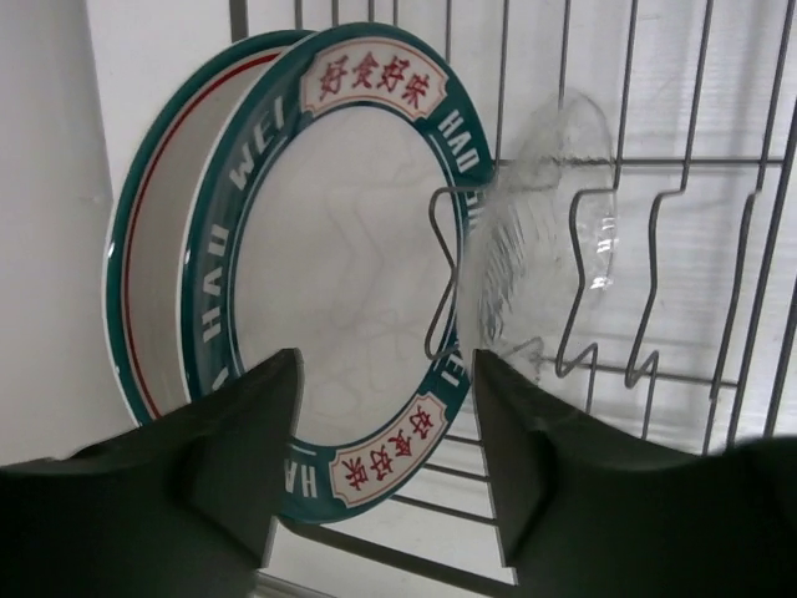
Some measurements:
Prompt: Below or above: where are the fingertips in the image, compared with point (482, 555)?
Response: Above

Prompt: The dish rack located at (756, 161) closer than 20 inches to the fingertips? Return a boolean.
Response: True

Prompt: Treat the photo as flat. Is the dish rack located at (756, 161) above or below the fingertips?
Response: Above

